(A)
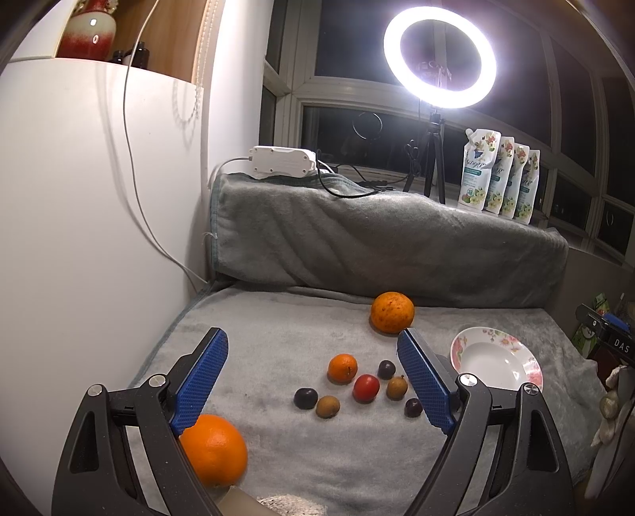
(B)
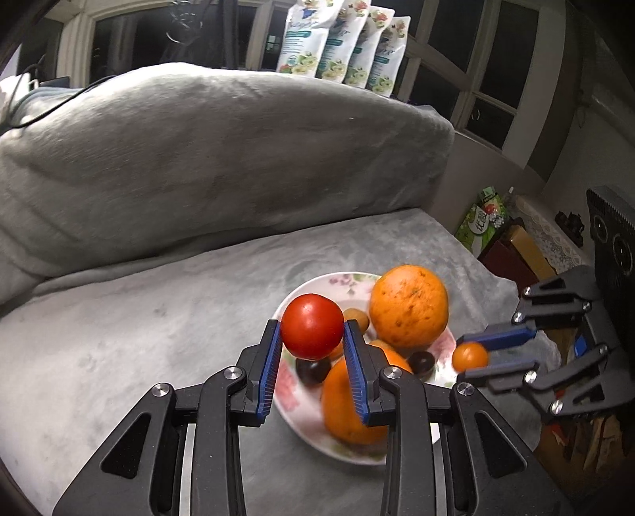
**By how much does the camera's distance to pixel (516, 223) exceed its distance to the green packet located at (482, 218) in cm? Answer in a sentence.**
With the green packet located at (482, 218) set to zero depth, pixel (516, 223) sits at 17.6 cm.

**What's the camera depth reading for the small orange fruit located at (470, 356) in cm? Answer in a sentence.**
The camera sees the small orange fruit located at (470, 356) at a depth of 11.8 cm.

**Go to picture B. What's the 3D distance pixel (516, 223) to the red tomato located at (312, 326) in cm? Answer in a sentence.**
A string stretched from pixel (516, 223) to the red tomato located at (312, 326) would measure 116.9 cm.

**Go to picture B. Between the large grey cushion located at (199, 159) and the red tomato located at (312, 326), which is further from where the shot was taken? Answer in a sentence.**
In terms of distance to the camera, between the red tomato located at (312, 326) and the large grey cushion located at (199, 159) the larger belongs to the large grey cushion.

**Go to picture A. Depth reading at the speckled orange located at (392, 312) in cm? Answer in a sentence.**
The depth at the speckled orange located at (392, 312) is 35.4 cm.

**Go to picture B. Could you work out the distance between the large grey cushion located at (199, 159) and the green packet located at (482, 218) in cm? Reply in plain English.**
Straight-line distance, the large grey cushion located at (199, 159) to the green packet located at (482, 218): 77.4 cm.

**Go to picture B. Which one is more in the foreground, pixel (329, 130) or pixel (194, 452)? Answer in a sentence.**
Of pixel (329, 130) and pixel (194, 452), the lower depth value goes to pixel (194, 452).

